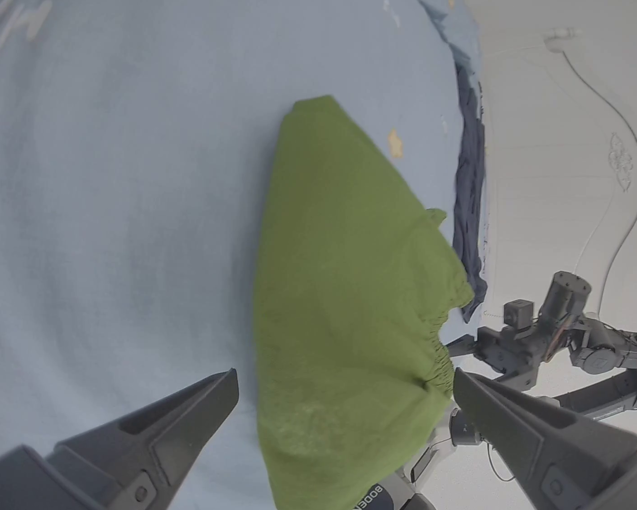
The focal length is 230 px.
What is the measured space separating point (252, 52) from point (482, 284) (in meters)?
0.67

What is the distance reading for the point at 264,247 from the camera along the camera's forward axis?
131 millimetres

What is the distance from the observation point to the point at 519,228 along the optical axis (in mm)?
670

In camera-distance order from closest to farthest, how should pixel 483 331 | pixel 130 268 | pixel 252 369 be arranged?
pixel 130 268 → pixel 252 369 → pixel 483 331

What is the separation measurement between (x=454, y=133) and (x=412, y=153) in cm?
26.7

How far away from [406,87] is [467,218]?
1.155 ft

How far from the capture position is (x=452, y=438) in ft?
1.20

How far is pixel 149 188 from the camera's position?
3.82 inches

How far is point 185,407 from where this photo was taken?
58 mm

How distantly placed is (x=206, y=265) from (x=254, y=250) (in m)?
0.03

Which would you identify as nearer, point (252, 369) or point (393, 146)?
point (252, 369)

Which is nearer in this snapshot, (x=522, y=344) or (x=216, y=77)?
(x=216, y=77)

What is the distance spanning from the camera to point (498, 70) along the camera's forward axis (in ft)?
2.32

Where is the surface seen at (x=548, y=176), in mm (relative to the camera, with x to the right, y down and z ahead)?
(825, -296, 591)

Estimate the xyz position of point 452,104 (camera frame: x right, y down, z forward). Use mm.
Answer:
(303, -357, 437)

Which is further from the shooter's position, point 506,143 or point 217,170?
point 506,143

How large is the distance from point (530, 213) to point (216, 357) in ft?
3.26

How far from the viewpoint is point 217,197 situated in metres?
0.12

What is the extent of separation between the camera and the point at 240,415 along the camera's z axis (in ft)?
0.43

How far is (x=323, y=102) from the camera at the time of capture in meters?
0.14

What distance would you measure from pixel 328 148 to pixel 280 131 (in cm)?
3.0

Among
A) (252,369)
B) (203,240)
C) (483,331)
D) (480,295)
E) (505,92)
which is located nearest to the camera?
(203,240)

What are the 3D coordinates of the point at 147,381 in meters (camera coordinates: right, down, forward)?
(-0.087, 0.062, 0.095)
